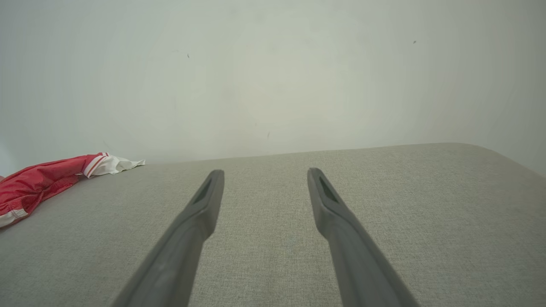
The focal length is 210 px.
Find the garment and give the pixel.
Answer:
(38, 183)

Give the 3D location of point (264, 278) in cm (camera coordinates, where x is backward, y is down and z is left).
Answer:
(-20.8, 11.0, 1.0)

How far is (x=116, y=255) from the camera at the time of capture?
0.26 meters

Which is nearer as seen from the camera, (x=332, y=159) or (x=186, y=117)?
(x=332, y=159)

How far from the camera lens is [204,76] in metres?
0.59

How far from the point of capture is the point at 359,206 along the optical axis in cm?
27.7

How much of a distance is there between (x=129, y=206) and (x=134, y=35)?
511 millimetres

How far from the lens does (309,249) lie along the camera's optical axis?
22.9 cm

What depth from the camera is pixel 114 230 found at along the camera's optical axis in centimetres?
29.6

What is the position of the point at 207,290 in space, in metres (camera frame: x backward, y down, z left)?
(-0.205, 0.121, 0.067)

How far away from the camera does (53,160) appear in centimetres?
79.7

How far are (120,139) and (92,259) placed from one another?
59.1 centimetres

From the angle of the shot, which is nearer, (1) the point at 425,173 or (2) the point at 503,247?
(2) the point at 503,247

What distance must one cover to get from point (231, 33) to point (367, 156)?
1.494ft

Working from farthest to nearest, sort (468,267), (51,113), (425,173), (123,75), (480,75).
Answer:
1. (51,113)
2. (123,75)
3. (480,75)
4. (425,173)
5. (468,267)

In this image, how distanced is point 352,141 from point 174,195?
19.29 inches

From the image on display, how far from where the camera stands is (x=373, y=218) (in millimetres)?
256

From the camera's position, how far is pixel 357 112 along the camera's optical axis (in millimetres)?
574
